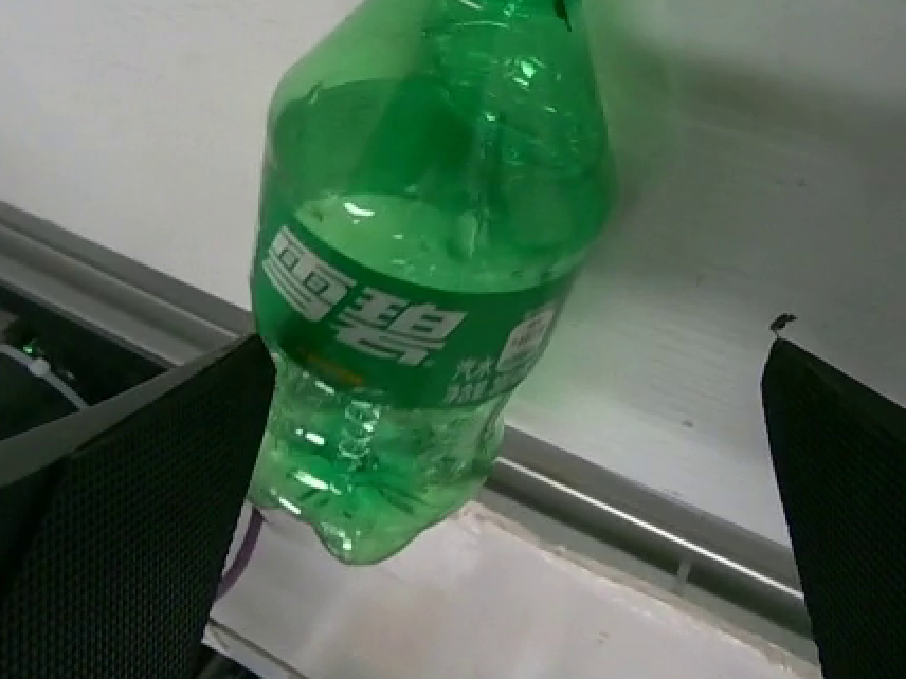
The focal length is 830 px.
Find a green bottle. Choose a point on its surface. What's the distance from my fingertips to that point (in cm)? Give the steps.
Where the fingertips would meet: pixel (513, 356), depth ≈ 14.9 cm
Green bottle: pixel (437, 176), depth ≈ 12.6 cm
Ahead = object depth − fingertip depth = 12.6 − 14.9 = -2.3 cm
Right of the fingertips ≈ -1.1 cm
Down from the fingertips ≈ -3.0 cm
Distance = √(ahead² + right² + down²) = √((-2.3)² + (-1.1)² + (-3.0)²) = 3.9 cm
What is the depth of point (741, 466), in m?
0.21
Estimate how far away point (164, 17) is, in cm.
20.2
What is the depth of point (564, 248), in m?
0.14
